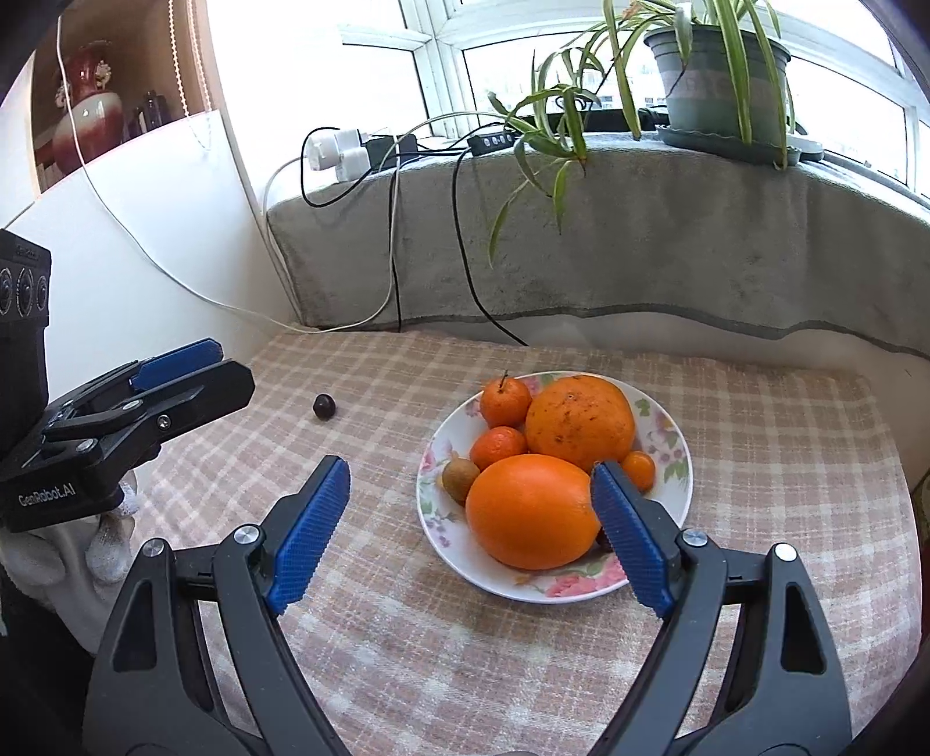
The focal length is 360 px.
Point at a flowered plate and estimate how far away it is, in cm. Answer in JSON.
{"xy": [596, 573], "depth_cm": 16.1}
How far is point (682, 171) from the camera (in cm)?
22.1
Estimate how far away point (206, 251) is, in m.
0.390
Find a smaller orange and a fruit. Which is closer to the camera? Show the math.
Smaller orange: at (501, 442), depth ≈ 22.7 cm
Fruit: at (530, 515), depth ≈ 16.1 cm
Comparison: 16.1 < 22.7
Answer: fruit
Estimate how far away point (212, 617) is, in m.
0.176
